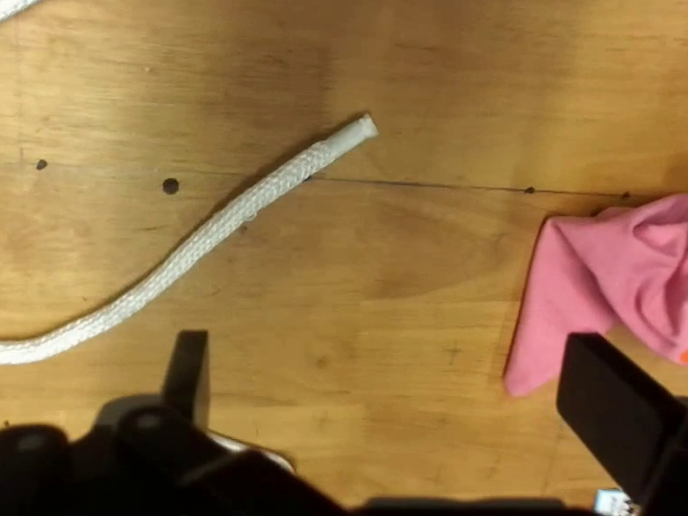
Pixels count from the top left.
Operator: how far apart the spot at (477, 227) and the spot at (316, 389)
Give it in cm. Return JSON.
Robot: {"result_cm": 14.7}
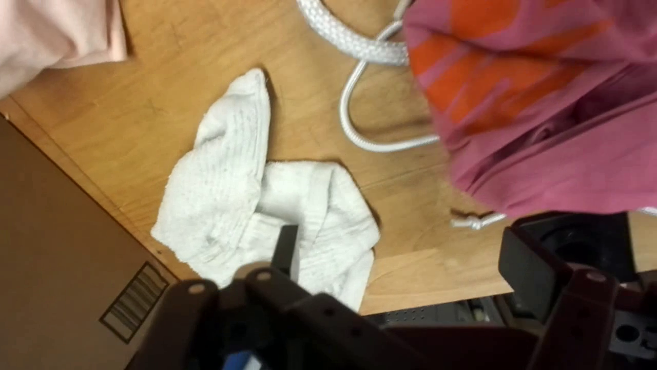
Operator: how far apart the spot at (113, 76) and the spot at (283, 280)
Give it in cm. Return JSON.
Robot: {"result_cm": 26.8}
